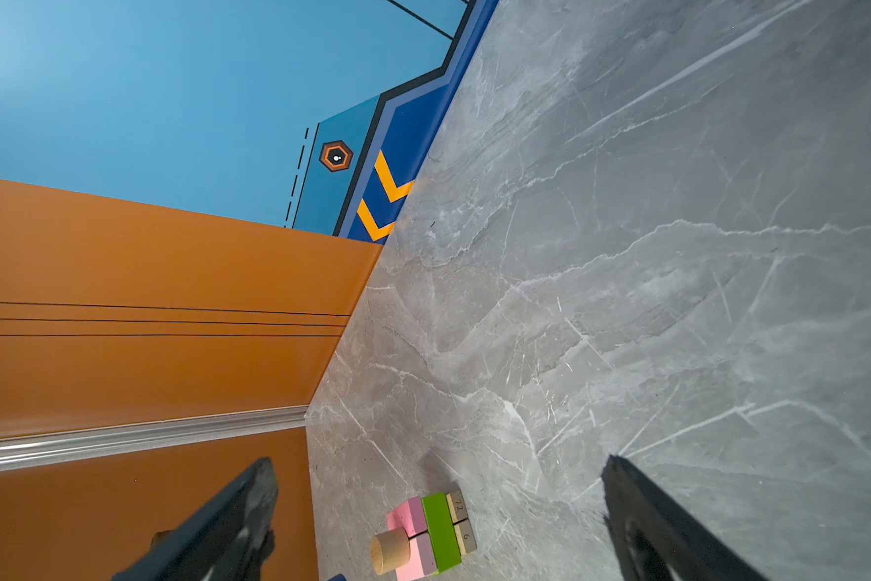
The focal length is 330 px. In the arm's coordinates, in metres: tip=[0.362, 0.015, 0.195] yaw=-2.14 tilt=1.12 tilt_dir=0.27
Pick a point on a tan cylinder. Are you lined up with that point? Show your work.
Tan cylinder: at (389, 544)
Going straight down, the gripper lands at: (696, 408)
Offset right in the image ≈ -0.238 m
Offset up in the image ≈ -0.140 m
Image right, in the arm's axes = (cos(yaw), sin(yaw)) = (cos(-2.14), sin(-2.14)) = (-0.539, -0.842)
Image up, in the arm's axes = (-sin(yaw), cos(yaw)) = (0.842, -0.539)
Move = offset right · image right + offset up · image up = -0.238 · (-0.539, -0.842) + (-0.140) · (0.842, -0.539) = (0.010, 0.276) m
Goal = tip + move = (0.362, 0.015) + (0.010, 0.276) = (0.372, 0.291) m
Distance to move = √(0.010² + 0.276²) = 0.276 m
Lined up (within 0.02 m)? 0.276 ≥ 0.02, so no
